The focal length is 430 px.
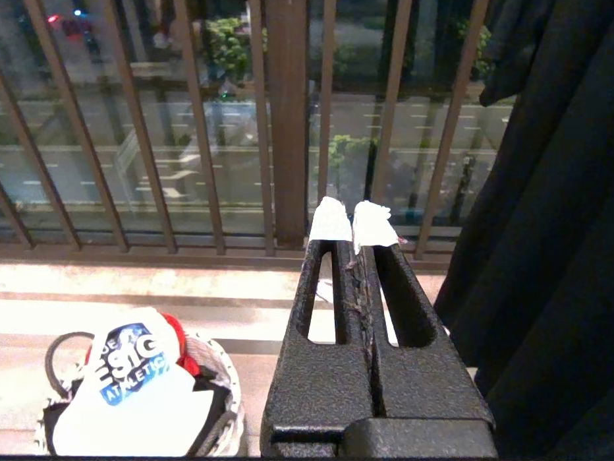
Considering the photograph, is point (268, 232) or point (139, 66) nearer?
point (139, 66)

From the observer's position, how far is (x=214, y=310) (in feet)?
3.870

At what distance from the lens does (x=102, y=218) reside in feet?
3.696

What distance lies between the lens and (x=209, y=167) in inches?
38.47

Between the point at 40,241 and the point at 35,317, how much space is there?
24.0 cm

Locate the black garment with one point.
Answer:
(602, 223)

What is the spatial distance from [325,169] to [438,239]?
1.239ft

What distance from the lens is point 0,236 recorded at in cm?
116.3

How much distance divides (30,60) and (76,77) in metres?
0.084

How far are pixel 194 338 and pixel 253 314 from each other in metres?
0.267

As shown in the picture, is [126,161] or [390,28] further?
[126,161]

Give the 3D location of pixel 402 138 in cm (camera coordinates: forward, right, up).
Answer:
(91.7, 20.5, 19.8)

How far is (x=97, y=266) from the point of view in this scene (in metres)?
1.173

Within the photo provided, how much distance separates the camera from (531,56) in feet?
1.528

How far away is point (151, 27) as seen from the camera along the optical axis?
2.567 ft

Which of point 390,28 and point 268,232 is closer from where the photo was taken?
point 390,28

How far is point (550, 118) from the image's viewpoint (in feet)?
1.388

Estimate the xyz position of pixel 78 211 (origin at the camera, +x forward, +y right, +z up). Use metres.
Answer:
(1.109, -0.594, 0.050)
